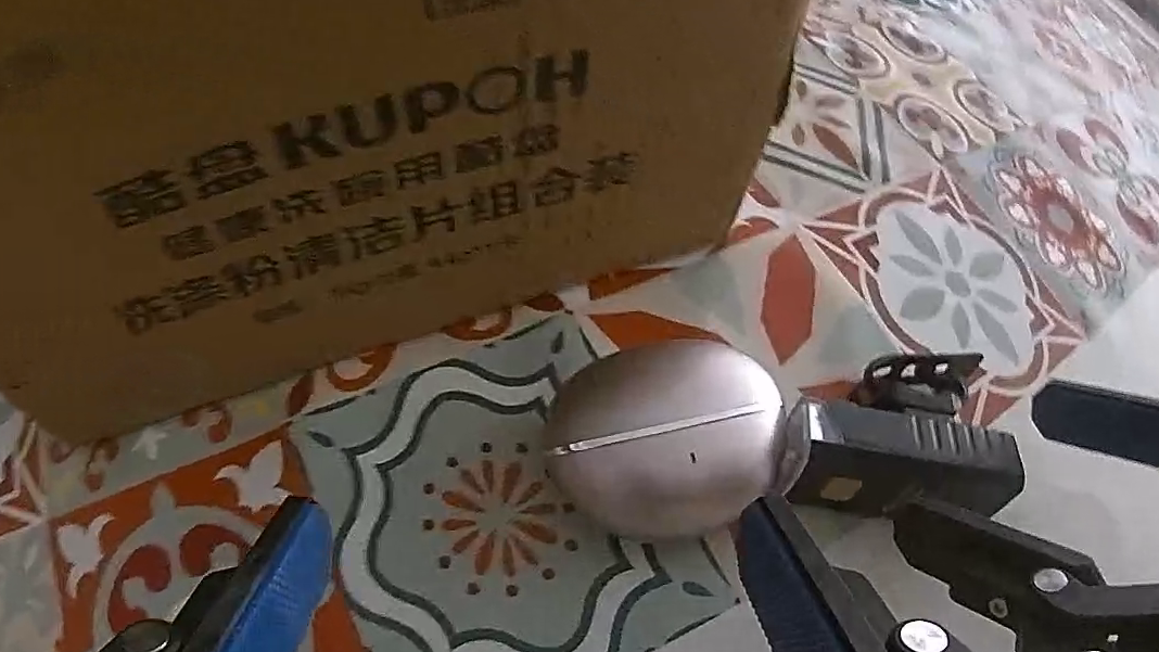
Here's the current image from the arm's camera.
distant one of the open brown cardboard box at 325,102, the smooth silver egg-shaped metal case at 666,438: smooth silver egg-shaped metal case
the smooth silver egg-shaped metal case at 666,438 real width (centimetres): 6
